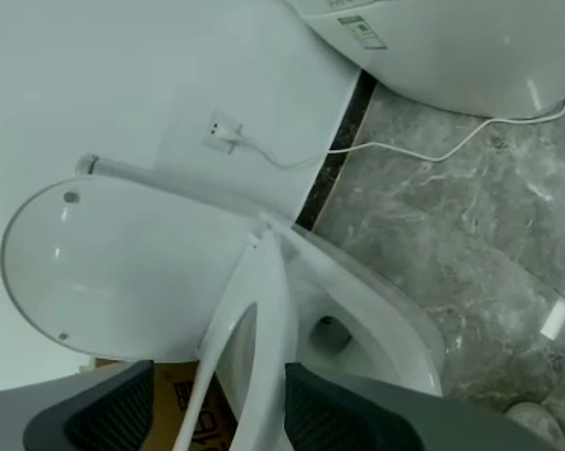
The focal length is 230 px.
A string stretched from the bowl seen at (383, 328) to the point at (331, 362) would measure 33.9cm.
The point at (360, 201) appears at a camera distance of 79.2cm.
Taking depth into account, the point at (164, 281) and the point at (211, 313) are 13.5cm apart.
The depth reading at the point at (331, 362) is 52.0cm.
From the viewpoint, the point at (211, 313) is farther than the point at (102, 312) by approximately 12.9cm.
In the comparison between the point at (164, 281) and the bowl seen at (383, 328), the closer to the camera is the bowl seen at (383, 328).
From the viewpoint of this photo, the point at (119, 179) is 26.3cm away.
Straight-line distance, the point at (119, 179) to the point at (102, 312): 24.9cm.
